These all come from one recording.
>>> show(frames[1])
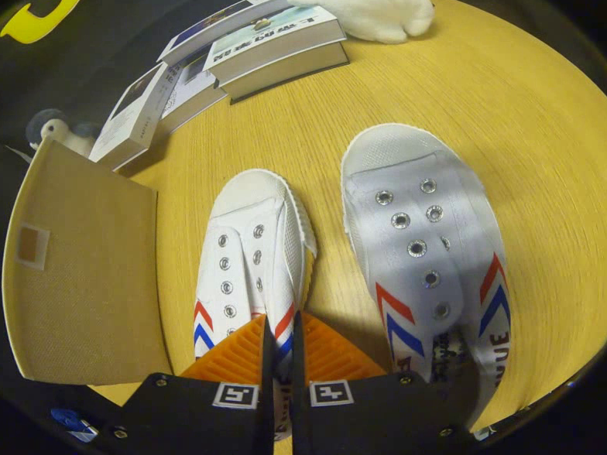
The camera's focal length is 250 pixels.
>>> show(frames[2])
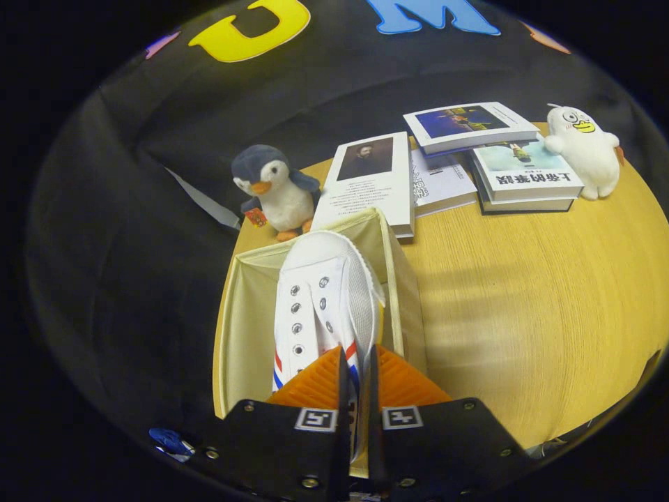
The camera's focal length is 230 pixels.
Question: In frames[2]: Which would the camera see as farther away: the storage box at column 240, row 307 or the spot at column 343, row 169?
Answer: spot at column 343, row 169

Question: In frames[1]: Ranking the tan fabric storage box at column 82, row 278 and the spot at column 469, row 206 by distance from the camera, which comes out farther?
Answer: tan fabric storage box at column 82, row 278

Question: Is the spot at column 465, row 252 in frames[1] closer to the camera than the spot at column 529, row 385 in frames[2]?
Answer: Yep.

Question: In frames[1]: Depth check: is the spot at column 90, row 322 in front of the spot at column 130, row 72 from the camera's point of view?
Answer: Yep.

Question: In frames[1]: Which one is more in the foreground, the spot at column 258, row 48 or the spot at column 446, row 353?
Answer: spot at column 446, row 353

